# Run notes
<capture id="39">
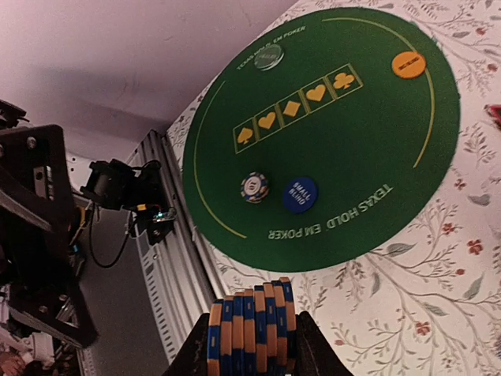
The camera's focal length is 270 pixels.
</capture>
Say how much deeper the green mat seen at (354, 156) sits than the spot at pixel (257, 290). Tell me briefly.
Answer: Close to 23.2 cm.
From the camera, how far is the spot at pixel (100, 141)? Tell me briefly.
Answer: Estimated at 63.0 cm.
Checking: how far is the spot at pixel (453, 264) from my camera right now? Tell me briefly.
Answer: Close to 20.7 cm.
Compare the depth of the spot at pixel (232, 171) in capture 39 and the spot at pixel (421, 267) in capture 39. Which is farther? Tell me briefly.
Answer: Looks like the spot at pixel (232, 171) in capture 39.
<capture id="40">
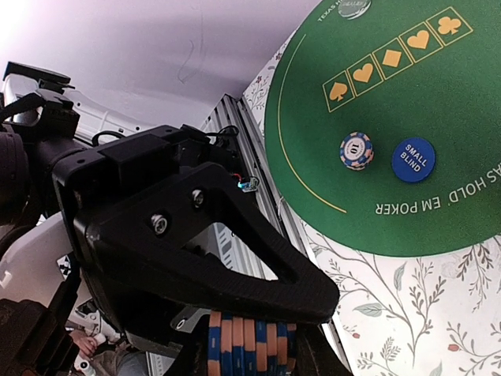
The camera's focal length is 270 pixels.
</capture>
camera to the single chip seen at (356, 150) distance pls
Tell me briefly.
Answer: Approximately 28.1 cm.
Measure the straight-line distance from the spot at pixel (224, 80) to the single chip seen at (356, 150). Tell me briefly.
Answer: It's about 41.9 cm.
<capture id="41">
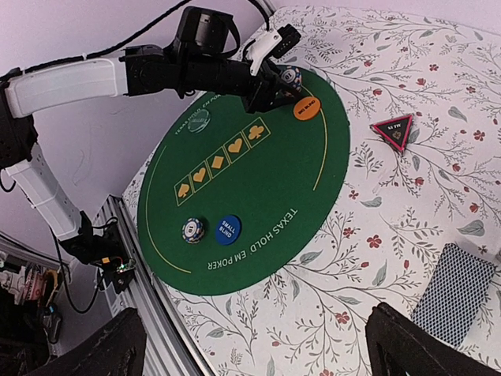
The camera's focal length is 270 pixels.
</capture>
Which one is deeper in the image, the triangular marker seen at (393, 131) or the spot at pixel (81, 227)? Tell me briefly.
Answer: The spot at pixel (81, 227) is deeper.
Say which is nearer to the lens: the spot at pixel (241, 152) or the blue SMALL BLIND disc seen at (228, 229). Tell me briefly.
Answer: The blue SMALL BLIND disc seen at (228, 229) is closer.
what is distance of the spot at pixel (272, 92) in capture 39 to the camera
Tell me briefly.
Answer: About 43.7 cm from the camera.
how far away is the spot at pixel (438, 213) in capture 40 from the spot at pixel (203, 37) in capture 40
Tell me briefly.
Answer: Just about 53.0 cm.
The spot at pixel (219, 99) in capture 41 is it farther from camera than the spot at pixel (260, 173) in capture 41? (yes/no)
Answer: yes
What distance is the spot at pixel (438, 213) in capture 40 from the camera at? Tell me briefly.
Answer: The spot at pixel (438, 213) in capture 40 sits about 20.7 cm away.
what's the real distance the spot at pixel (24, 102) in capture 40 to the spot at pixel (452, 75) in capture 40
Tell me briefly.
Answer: It's about 40.5 cm.
